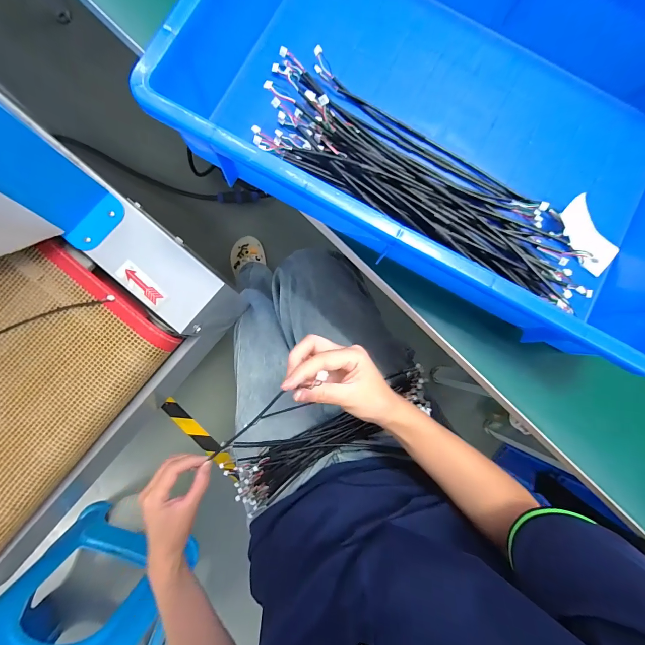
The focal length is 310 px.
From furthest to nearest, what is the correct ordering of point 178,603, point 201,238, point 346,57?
point 201,238 → point 178,603 → point 346,57

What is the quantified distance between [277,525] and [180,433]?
0.663 metres

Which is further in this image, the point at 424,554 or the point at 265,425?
the point at 265,425

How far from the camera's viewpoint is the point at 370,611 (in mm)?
257

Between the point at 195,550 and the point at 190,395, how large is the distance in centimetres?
44.3

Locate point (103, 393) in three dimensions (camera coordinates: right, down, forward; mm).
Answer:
(-288, 93, 413)

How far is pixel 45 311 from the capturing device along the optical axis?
409 millimetres

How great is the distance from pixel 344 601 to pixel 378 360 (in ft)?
0.900

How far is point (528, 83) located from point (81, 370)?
61.2 centimetres

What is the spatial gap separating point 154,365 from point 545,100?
1.794 ft

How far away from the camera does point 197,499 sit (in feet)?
1.154

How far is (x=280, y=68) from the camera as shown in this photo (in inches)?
11.64

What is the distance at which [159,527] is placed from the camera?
0.330 m

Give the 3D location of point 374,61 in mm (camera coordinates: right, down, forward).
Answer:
(51, -257, 309)

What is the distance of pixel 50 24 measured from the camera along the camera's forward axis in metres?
1.042

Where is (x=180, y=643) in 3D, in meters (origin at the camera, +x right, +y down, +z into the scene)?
(-0.149, 0.335, 0.327)

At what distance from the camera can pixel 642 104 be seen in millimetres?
307

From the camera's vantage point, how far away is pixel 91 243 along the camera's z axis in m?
0.394

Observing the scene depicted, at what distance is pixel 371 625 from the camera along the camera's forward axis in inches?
9.72

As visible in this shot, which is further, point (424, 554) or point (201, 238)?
point (201, 238)

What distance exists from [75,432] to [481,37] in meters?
0.655

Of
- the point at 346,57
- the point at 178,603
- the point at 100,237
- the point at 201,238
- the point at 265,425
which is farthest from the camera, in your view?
the point at 201,238

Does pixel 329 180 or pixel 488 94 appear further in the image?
pixel 488 94
